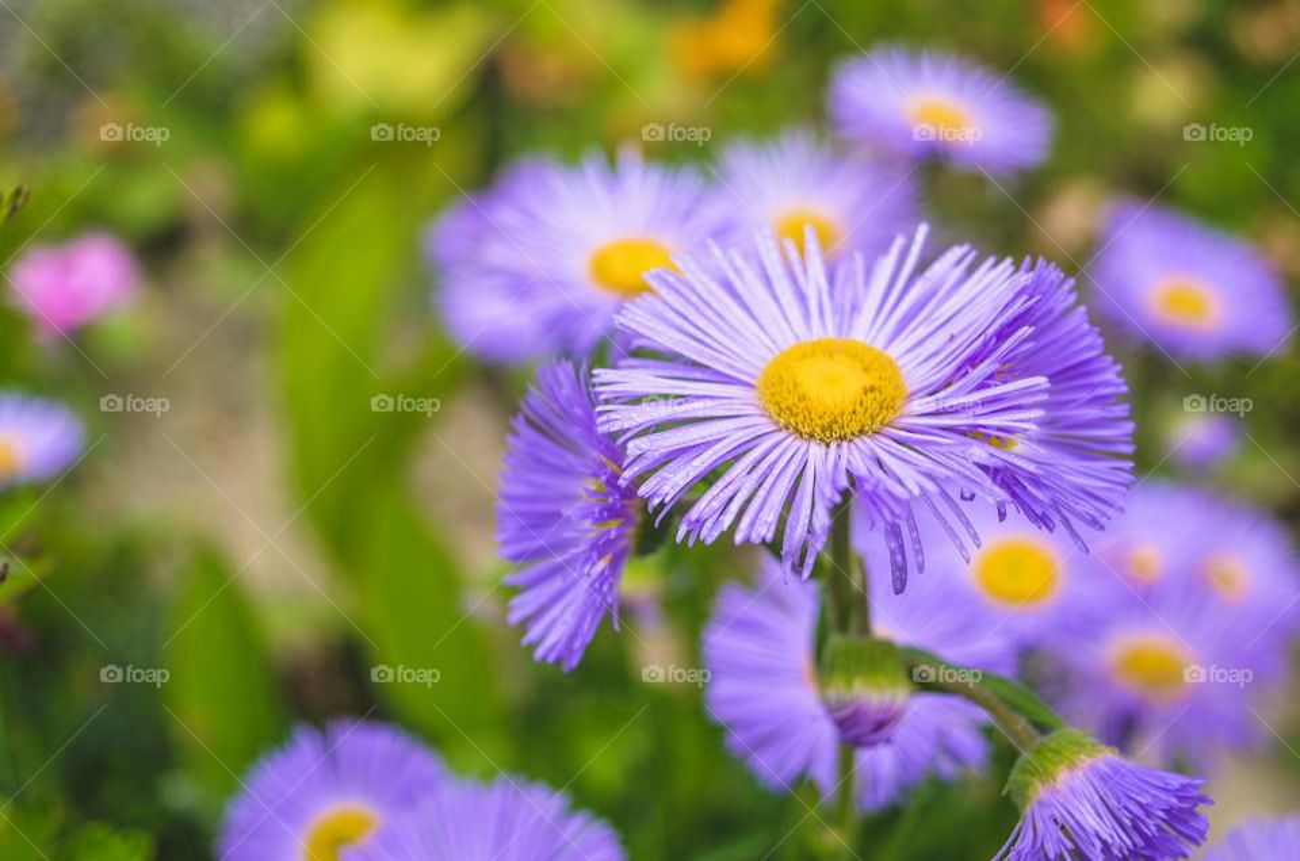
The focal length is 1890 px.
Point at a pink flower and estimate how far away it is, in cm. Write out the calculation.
Pixel: (75, 282)
Opposite edges: (16, 298), (136, 264)
Size in the image = sqrt((136 - 16)^2 + (298 - 264)^2) = 125 px
Actual size: about 2.2 cm
Distance from the camera = focal length * actual size / size in the image = 1890 * 2.2 / 125 = 33.3 cm
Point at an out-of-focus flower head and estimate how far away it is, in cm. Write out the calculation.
Pixel: (564, 251)
Opposite edges: (442, 305), (707, 188)
Size in the image = sqrt((707 - 442)^2 + (305 - 188)^2) = 290 px
Actual size: about 4.0 cm
Distance from the camera = focal length * actual size / size in the image = 1890 * 4.0 / 290 = 26.1 cm
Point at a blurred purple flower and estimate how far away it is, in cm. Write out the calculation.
Pixel: (565, 516)
Opposite edges: (562, 362), (568, 668)
Size in the image = sqrt((568 - 562)^2 + (668 - 362)^2) = 306 px
Actual size: about 2.9 cm
Distance from the camera = focal length * actual size / size in the image = 1890 * 2.9 / 306 = 17.9 cm
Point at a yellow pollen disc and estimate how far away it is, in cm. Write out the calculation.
Pixel: (832, 389)
Opposite edges: (757, 389), (906, 389)
Size in the image = 906 - 757 = 149 px
Actual size: about 1.4 cm
Distance from the camera = focal length * actual size / size in the image = 1890 * 1.4 / 149 = 17.8 cm
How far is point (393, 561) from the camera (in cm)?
29.2
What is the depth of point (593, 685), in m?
0.297
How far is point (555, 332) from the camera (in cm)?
23.9
